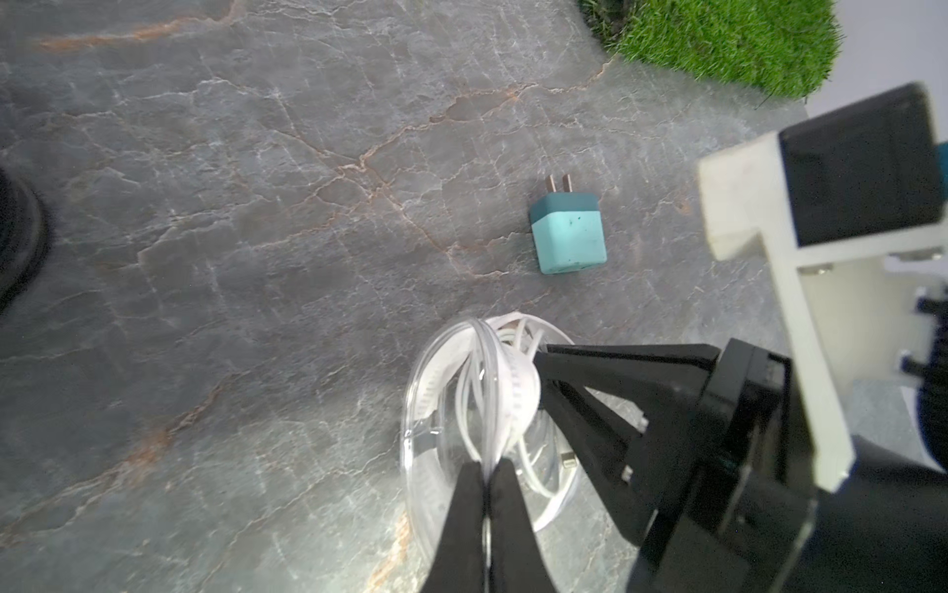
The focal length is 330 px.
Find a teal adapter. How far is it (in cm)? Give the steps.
Location: (564, 215)
Endpoints: (560, 192), (575, 270)
Size in the image = sqrt((575 - 560)^2 + (270 - 192)^2) = 79 px
Real size ≈ 4.7 cm
Distance from the camera = focal length * real size / size in the image = 330 * 4.7 / 79 = 19.6 cm
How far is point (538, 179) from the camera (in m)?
0.238
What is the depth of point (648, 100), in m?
0.305
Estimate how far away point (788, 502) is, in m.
0.075
